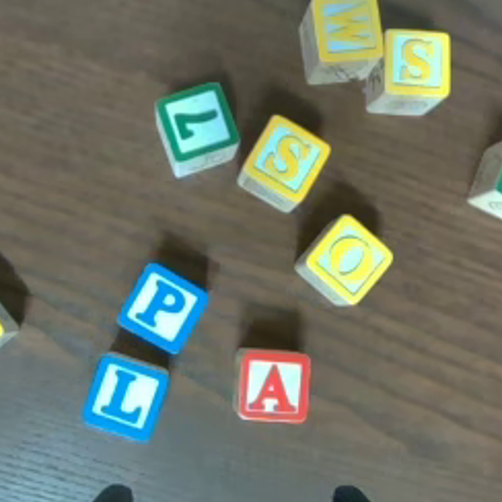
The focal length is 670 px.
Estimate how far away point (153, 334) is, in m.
0.284
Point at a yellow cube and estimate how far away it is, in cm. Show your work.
Location: (346, 260)
Endpoints: (319, 291), (370, 232)
Size in pixels = sqrt((370 - 319)^2 + (291 - 232)^2) = 78 px
Physical size: about 3.4 cm
Distance from the camera = focal length * physical size / size in pixels = 670 * 3.4 / 78 = 29.2 cm
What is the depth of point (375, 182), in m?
0.326
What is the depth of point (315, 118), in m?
0.325
